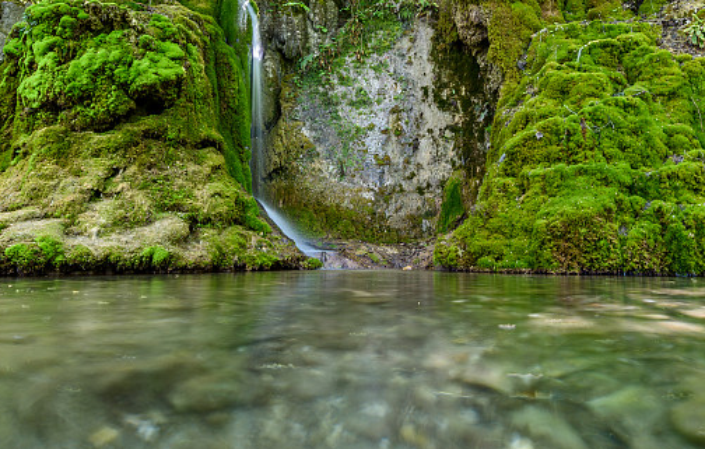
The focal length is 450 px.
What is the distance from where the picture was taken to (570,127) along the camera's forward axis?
238 inches

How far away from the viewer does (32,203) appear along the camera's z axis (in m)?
6.32

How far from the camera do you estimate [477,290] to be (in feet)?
12.0

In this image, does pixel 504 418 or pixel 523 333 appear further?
pixel 523 333

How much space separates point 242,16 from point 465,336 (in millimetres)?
11085

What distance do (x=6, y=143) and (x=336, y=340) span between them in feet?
26.9

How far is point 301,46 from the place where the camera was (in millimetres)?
11447

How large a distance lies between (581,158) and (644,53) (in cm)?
255

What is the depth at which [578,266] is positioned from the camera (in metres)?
5.19

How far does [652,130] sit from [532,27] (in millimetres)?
3322

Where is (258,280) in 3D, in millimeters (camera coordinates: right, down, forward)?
(-952, 545, 4859)

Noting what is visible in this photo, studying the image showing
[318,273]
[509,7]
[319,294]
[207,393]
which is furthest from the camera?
[509,7]

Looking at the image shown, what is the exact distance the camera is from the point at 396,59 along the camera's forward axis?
417 inches

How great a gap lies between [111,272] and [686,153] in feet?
24.2

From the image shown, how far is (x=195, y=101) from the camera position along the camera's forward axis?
24.7 feet

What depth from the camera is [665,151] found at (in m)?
5.71

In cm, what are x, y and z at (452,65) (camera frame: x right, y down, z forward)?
(226, -360, 971)

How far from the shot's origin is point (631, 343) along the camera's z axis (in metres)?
1.72

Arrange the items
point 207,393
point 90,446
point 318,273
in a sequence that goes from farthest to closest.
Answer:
point 318,273 → point 207,393 → point 90,446

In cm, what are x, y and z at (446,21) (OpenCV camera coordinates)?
(216, -463, 974)

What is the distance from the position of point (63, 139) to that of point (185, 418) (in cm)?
708

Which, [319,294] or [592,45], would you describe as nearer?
[319,294]

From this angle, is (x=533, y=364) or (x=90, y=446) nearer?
(x=90, y=446)
